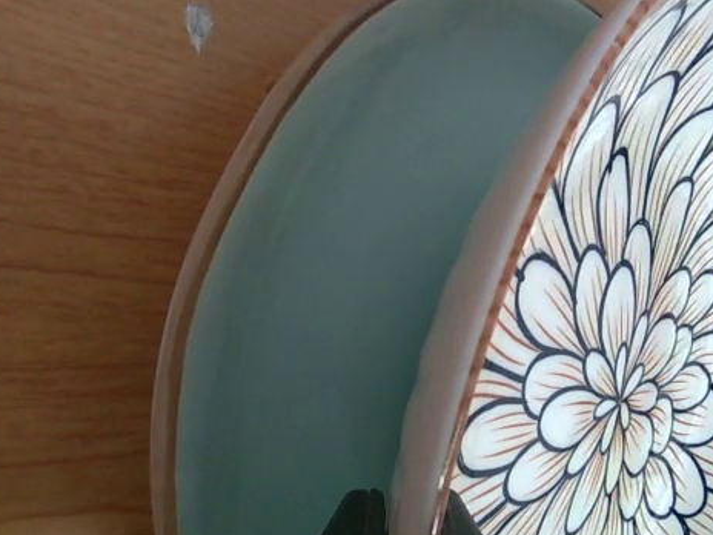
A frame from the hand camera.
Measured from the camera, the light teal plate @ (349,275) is 0.108 metres away.
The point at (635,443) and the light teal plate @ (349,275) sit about 0.107 metres from each other.
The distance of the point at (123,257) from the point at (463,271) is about 0.058 metres.
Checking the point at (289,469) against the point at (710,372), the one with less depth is the point at (289,469).
